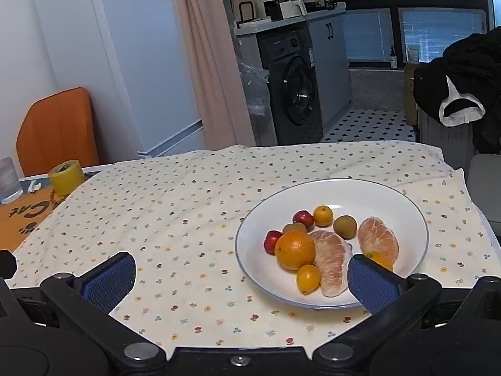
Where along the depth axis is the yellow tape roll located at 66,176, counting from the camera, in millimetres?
Approximately 643 millimetres.
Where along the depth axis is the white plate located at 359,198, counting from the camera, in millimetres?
Approximately 392 millimetres.
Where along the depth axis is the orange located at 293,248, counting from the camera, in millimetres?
Approximately 321 millimetres.
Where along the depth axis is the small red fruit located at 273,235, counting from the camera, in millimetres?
Approximately 362 millimetres.
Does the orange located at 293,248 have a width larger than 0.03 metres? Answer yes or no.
Yes.
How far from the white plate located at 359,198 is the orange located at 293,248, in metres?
The distance is about 0.127 metres.
